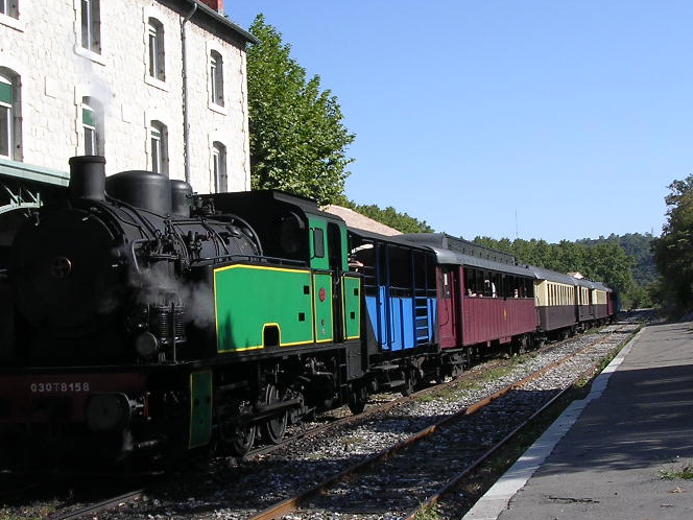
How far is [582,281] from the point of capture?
47174 millimetres

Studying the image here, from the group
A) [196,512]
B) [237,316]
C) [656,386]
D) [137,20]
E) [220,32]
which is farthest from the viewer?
[220,32]

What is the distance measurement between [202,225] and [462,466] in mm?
3739

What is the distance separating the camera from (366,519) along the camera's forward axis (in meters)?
7.73

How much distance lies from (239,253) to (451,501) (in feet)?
12.0

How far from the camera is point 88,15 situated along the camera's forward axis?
1867cm

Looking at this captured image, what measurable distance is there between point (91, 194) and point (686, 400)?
9.08 meters

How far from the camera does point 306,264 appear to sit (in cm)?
1138

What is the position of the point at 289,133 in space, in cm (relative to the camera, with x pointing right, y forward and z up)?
(-194, 3237, 432)

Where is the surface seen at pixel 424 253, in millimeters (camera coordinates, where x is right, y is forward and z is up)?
(1414, 17477, 126)

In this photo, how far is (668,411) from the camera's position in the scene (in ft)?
41.4

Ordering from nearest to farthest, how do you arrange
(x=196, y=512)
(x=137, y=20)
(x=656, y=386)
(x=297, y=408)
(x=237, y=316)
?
(x=196, y=512)
(x=237, y=316)
(x=297, y=408)
(x=656, y=386)
(x=137, y=20)

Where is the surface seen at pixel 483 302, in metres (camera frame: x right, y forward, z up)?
(3.23, 22.67, -0.99)

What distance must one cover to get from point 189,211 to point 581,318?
36801mm

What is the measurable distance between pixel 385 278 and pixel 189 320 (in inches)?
256

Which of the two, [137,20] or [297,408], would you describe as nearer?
[297,408]

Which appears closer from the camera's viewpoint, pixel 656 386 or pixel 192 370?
pixel 192 370

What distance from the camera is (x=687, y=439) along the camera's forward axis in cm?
1015

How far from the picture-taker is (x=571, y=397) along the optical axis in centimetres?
1669

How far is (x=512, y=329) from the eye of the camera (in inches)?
1058

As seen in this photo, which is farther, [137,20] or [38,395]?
[137,20]

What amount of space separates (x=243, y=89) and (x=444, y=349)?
9.90m

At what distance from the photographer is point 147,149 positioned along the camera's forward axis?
20.3 m
